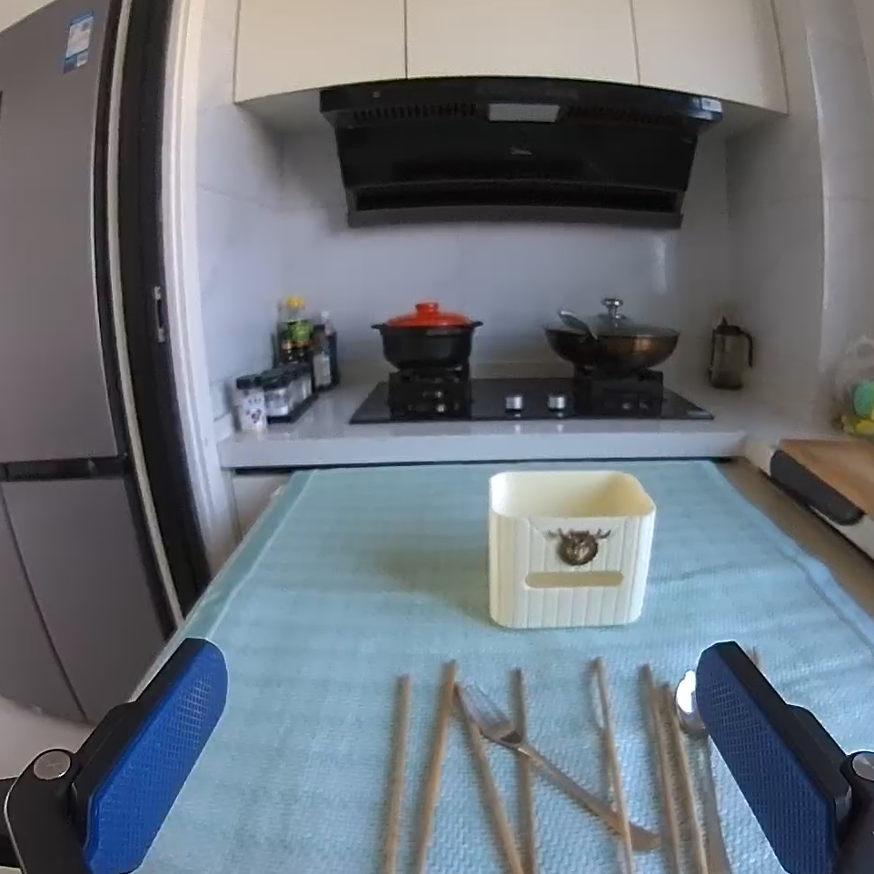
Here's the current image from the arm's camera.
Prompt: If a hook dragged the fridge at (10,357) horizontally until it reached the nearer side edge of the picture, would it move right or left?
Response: left

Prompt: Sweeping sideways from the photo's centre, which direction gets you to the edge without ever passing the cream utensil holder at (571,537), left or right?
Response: left

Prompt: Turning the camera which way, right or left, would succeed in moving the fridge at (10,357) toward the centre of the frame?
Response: left

